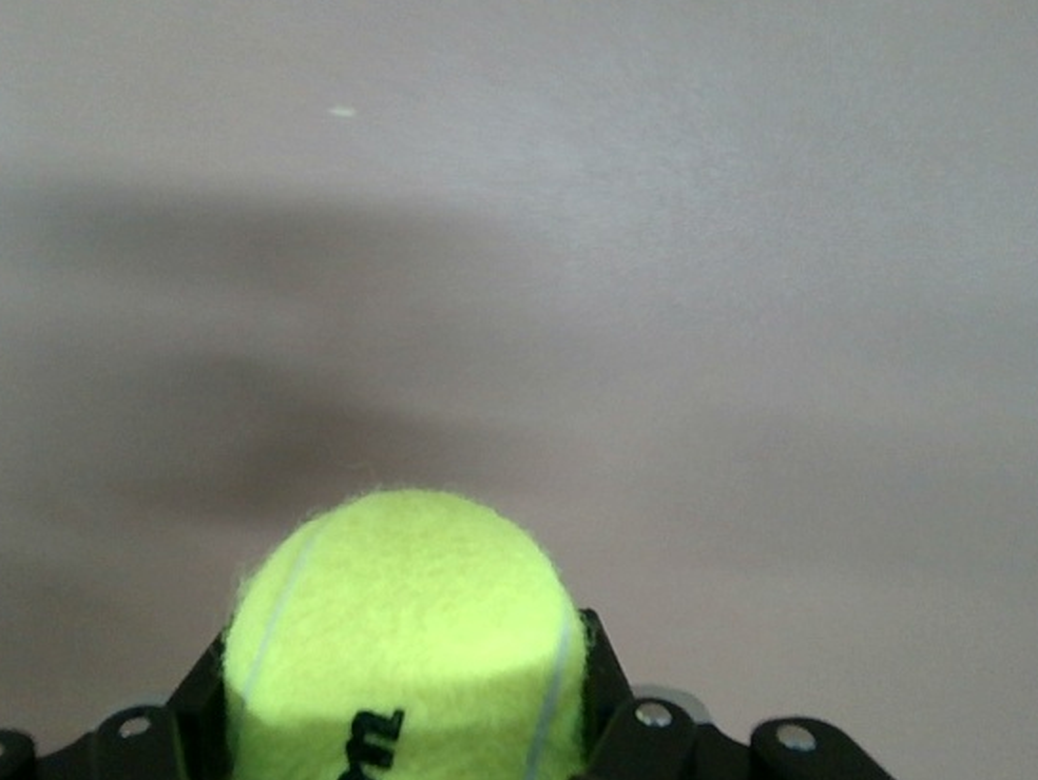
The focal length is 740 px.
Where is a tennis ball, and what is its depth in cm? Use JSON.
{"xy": [405, 663], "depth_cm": 10.8}
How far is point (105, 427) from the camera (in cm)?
29.1
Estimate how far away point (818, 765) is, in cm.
9.7
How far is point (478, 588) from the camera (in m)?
0.12
